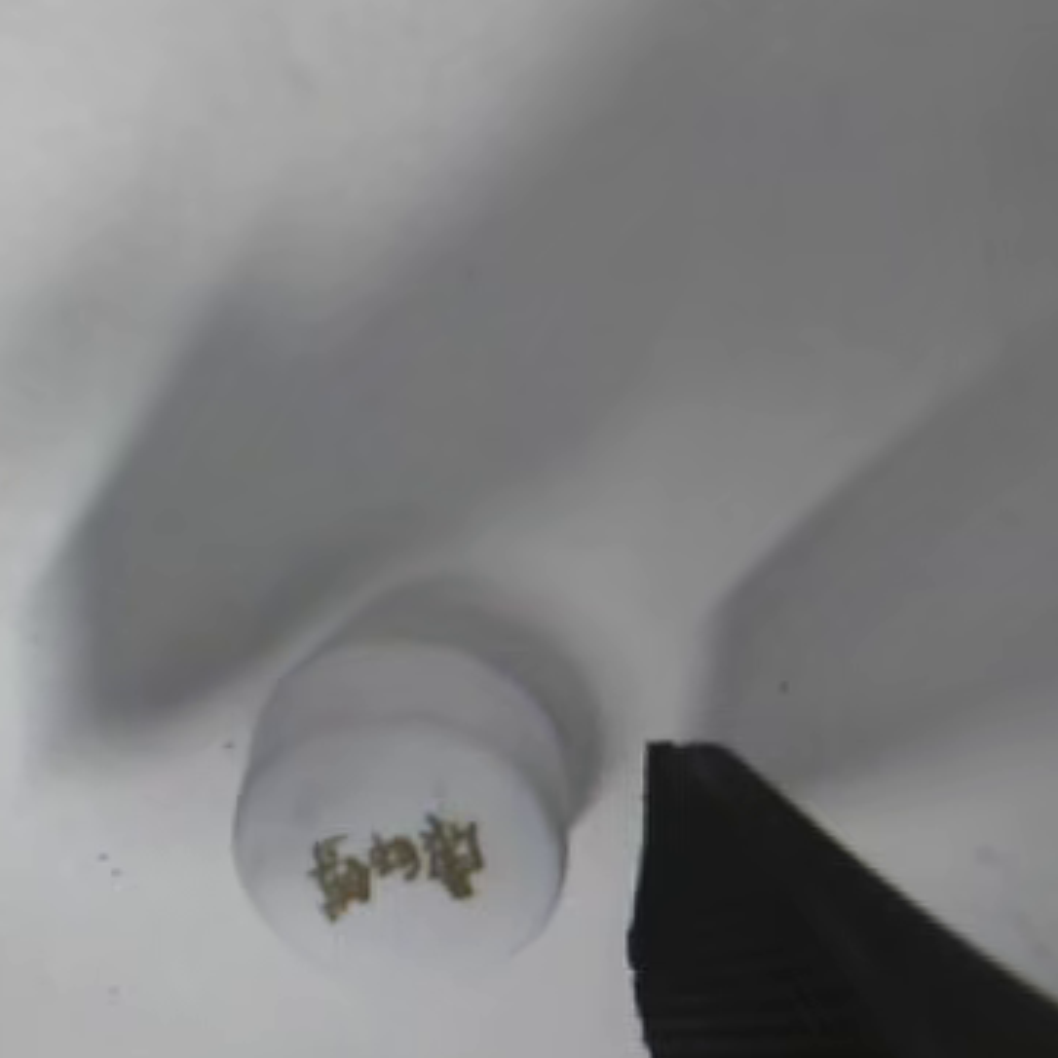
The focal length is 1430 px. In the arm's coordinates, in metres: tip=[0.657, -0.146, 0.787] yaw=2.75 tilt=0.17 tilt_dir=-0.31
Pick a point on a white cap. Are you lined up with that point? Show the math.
White cap: at (404, 851)
Going straight down, the gripper lands at: (311, 859)
Error right in the picture: about 0.008 m
Error up in the picture: about 0.010 m
Picture right, in the arm's axes = (cos(yaw), sin(yaw)) = (cos(2.75), sin(2.75)) = (-0.924, 0.382)
Picture up, in the arm's axes = (-sin(yaw), cos(yaw)) = (-0.382, -0.924)
Move = error right * picture right + error up * picture up = 0.008 * (-0.924, 0.382) + 0.010 * (-0.382, -0.924) = (-0.011, -0.006) m
New position = tip + move = (0.657, -0.146) + (-0.011, -0.006) = (0.646, -0.152) m
Distance to move = sqrt((-0.011)^2 + (-0.006)^2) = 0.013 m
Lined up (within 0.02 m)? 0.013 < 0.02, so yes
